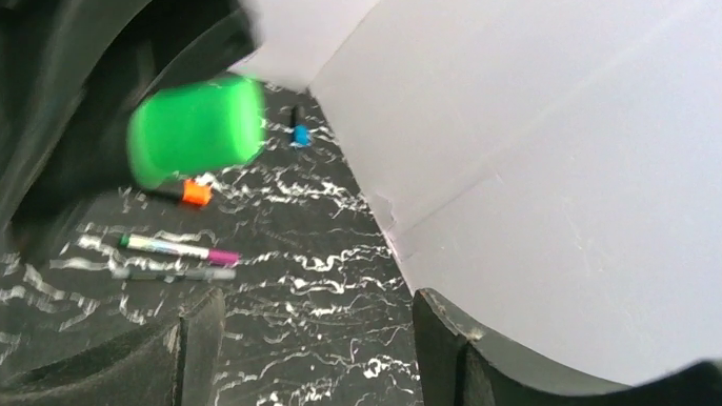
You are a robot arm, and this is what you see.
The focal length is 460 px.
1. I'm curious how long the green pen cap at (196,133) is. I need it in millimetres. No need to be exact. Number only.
39
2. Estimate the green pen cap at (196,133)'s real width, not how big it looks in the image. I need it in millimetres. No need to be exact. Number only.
25
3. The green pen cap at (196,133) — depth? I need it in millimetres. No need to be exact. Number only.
123
